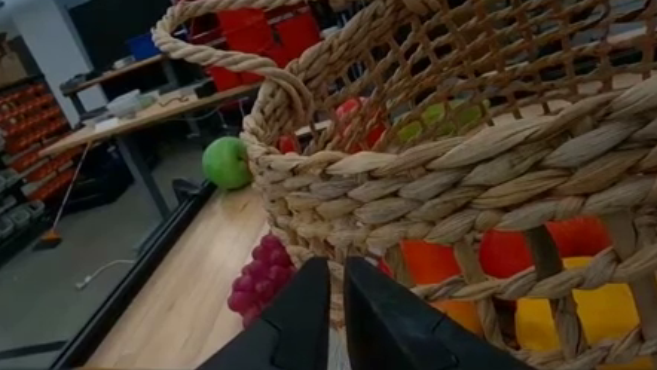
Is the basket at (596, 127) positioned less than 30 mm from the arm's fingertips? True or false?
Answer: False.
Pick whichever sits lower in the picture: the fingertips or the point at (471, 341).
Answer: The point at (471, 341).
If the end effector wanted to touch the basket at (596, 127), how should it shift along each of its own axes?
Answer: 58 mm to the right / 33 mm up / 13 mm forward.
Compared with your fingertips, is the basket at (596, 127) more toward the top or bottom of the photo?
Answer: Top.
